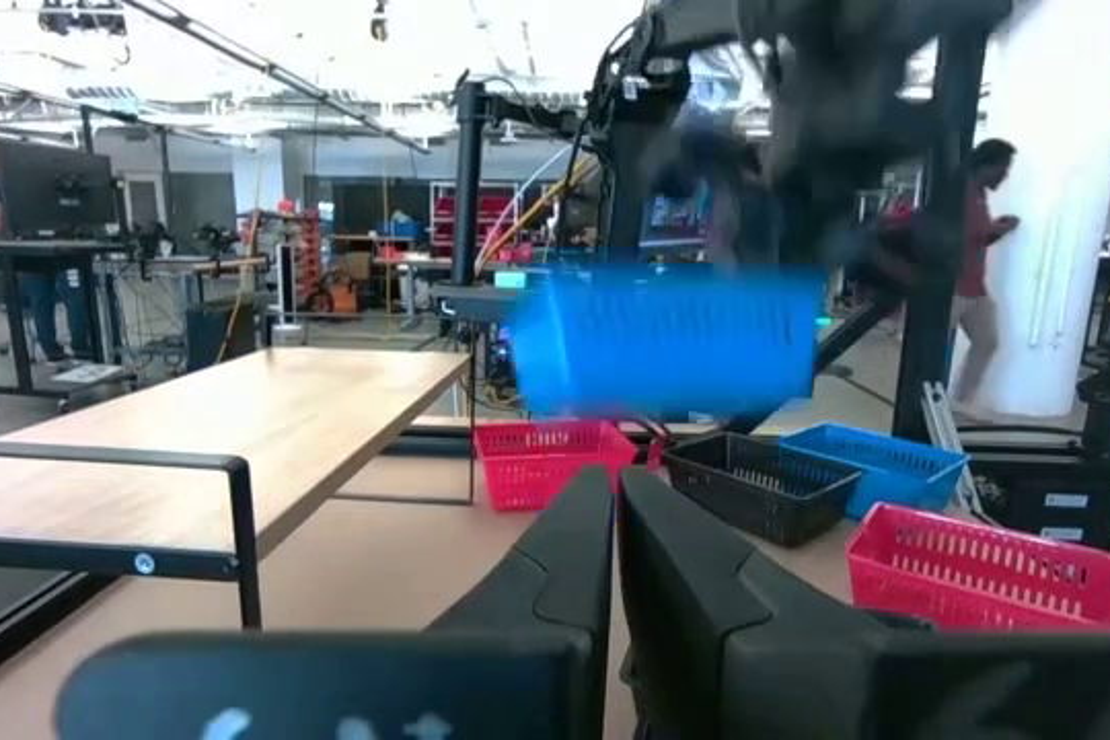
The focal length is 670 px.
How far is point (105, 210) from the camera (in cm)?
319.9
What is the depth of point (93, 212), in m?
3.144
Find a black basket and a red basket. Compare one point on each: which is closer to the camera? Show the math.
Black basket: pixel (798, 506), depth ≈ 56.4 cm
Red basket: pixel (523, 475), depth ≈ 64.0 cm
Depths: 56.4 < 64.0
Closer to the camera: black basket
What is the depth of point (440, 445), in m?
0.774
